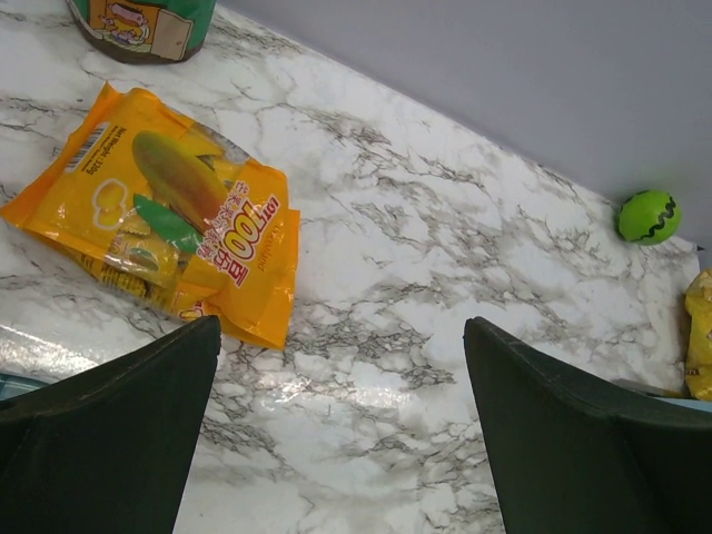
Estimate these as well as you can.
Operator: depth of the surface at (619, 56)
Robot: Looks like 45.2 cm.
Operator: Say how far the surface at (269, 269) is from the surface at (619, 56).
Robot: Best guess: 42.5 cm.
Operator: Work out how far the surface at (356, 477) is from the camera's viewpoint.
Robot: Maybe 39.5 cm.
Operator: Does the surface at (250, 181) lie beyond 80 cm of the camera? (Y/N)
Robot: N
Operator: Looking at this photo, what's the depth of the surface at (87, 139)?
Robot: The depth is 30.8 cm.
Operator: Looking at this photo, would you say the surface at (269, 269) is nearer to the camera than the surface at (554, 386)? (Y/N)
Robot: N
